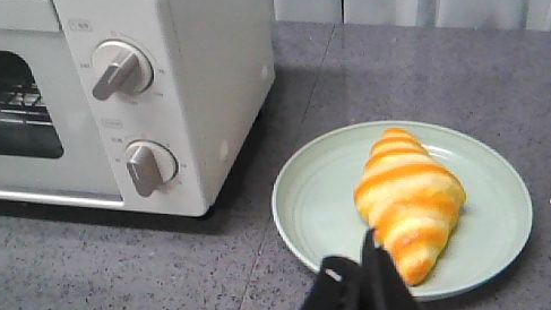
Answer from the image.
Which border of the frame, left or right, lies furthest from the bread at <407, 201>?
left
Which side of the image has the bread at <407, 201> in it, right or left?
right
